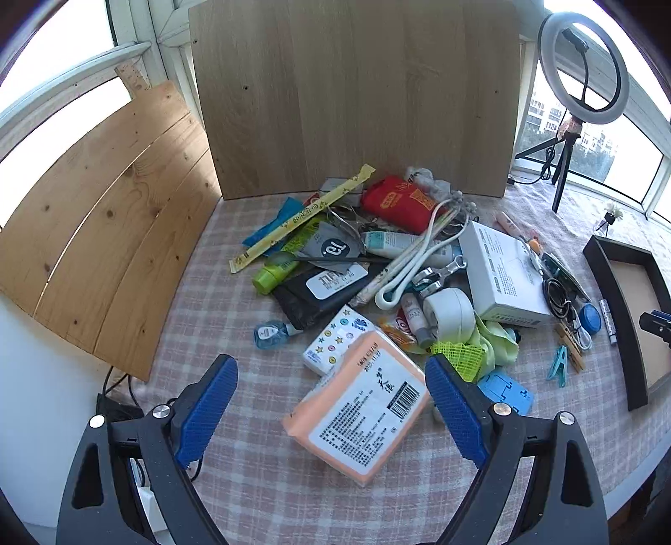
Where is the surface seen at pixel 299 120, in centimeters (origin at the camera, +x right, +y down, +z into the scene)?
(-5.2, -25.6, 34.7)

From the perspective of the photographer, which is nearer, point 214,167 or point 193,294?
point 193,294

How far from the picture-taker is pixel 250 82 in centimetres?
30.0

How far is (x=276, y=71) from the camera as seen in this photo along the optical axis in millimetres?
289

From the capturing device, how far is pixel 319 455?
0.162 meters

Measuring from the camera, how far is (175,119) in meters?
0.329

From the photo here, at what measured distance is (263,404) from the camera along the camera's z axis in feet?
0.791

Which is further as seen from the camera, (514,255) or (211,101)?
(211,101)

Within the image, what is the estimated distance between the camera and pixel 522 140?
1.335ft

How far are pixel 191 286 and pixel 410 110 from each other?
42.6cm

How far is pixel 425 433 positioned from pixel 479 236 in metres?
0.226

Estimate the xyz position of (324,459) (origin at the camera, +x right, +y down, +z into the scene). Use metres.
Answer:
(-0.006, 0.134, 0.163)

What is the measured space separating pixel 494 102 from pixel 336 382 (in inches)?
18.35

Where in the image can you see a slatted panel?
(113, 218)

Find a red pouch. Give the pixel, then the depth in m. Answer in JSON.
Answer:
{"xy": [399, 201], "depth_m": 0.330}

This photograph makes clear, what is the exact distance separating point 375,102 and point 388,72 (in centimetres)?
5.5

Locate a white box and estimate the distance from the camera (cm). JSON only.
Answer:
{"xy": [503, 273], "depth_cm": 24.2}

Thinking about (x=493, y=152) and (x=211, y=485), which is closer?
(x=211, y=485)

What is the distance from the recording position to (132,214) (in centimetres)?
26.3

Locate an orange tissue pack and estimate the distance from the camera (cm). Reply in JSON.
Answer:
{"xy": [361, 411], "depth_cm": 17.9}

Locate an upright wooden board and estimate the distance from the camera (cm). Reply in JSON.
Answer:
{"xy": [352, 97], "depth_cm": 31.6}

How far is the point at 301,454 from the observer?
20.9 centimetres
